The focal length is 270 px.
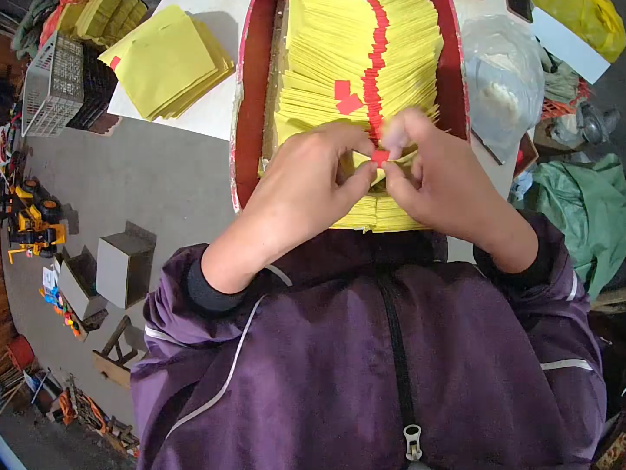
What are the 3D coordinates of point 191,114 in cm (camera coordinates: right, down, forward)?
(-20.8, -19.8, 38.3)

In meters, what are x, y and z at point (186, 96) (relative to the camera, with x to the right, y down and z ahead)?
(-0.199, -0.208, 0.335)

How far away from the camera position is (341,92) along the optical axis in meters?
0.244

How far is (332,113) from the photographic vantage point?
252mm

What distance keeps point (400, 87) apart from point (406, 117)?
0.281 ft

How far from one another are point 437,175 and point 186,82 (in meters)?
0.349

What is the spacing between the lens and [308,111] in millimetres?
253

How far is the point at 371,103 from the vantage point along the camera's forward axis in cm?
24.8

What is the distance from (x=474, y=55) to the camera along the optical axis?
1.081ft

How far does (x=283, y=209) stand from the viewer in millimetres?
190

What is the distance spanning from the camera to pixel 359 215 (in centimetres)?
26.5

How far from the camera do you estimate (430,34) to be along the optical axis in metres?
0.225

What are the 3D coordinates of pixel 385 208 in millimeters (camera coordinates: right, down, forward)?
(73, -26, 262)

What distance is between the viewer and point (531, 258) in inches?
7.62
